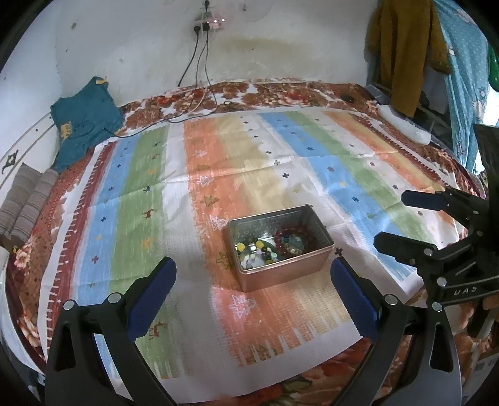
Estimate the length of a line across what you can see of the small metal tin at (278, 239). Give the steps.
True size ≈ 11.2 cm
Opposite edges: (272, 212), (288, 280)
Size in pixels = √((288 − 272)² + (280 − 212)²) = 70 px
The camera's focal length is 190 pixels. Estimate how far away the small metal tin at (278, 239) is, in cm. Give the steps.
Depth = focal length × true size / size in pixels = 190 × 11.2 / 70 = 30.4 cm
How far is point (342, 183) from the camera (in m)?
0.46
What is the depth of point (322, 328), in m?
0.22
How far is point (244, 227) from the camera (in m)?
0.31
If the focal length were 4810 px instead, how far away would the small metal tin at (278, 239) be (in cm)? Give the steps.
Depth = focal length × true size / size in pixels = 4810 × 11.2 / 70 = 769.6 cm
